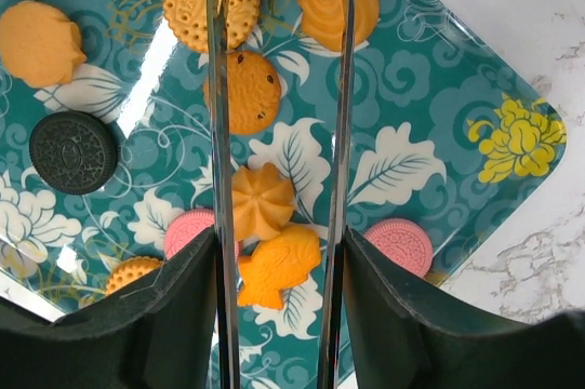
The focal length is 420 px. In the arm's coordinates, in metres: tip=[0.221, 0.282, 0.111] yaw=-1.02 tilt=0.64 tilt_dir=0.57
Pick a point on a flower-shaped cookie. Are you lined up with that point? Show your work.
Flower-shaped cookie: pixel (262, 200)
Where the gripper would land if it went straight down: (283, 184)
Gap right in the image: about -0.011 m
Gap up in the image: about -0.006 m
Image right, in the arm's axes = (cos(yaw), sin(yaw)) = (cos(-1.02), sin(-1.02)) = (0.523, -0.852)
Image up, in the arm's axes = (-sin(yaw), cos(yaw)) = (0.852, 0.523)
Move = gap right * image right + gap up * image up = -0.011 * (0.523, -0.852) + (-0.006) * (0.852, 0.523) = (-0.011, 0.006) m
Target = tip + move = (0.221, 0.282) + (-0.011, 0.006) = (0.210, 0.288) m
Length of the move = sqrt((-0.011)^2 + 0.006^2) = 0.013 m
Lined up (within 0.02 m)? 0.013 < 0.02, so yes
